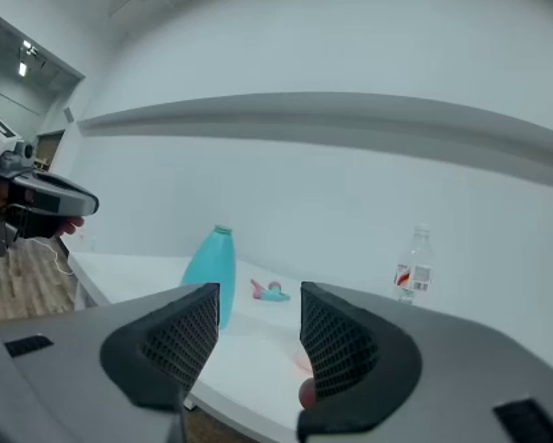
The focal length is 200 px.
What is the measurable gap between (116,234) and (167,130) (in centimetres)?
86.2

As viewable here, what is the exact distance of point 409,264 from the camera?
0.346 metres

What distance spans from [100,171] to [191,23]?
1.674 meters

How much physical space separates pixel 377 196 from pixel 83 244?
2.300m

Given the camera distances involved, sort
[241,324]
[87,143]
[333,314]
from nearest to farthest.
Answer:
1. [333,314]
2. [241,324]
3. [87,143]

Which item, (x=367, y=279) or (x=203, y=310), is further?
(x=367, y=279)

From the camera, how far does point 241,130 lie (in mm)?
979

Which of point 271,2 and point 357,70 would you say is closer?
point 357,70

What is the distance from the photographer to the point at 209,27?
1.057m

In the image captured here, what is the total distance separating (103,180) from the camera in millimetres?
1443

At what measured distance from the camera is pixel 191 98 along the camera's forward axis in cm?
94.8

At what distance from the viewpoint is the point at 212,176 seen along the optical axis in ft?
3.281

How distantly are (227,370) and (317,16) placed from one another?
1395mm

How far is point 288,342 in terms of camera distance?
0.954 feet

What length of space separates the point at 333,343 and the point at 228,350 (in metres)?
0.190

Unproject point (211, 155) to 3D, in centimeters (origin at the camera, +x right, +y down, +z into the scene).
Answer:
(-35.8, -35.7, 102.5)

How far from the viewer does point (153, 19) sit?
5.336 ft

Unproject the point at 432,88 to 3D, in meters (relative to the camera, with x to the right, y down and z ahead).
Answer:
(0.592, -0.454, 0.548)

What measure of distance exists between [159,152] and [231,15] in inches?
46.84

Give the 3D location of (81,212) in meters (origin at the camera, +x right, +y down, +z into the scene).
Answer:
(-0.228, 0.000, 0.178)

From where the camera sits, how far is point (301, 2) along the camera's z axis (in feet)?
2.627

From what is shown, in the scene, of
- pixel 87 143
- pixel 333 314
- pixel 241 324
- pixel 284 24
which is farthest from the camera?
pixel 87 143

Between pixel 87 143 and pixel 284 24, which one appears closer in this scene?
pixel 284 24
